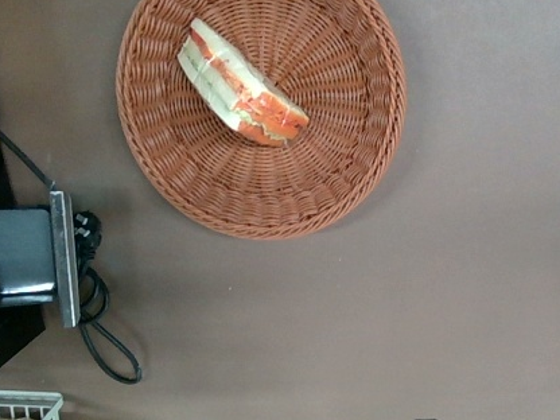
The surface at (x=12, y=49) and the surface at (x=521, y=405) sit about 0.742 metres from each other.
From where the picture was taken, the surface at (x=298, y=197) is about 0.588 metres away.
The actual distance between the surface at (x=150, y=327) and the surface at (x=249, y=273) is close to 0.148 metres.
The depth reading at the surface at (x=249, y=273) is 0.641 metres.
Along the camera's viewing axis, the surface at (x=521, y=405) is 0.641 metres out.
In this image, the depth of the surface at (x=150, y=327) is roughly 0.670 metres.
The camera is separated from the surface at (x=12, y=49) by 0.611 metres.
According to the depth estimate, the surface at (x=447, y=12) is 0.553 metres from the camera.
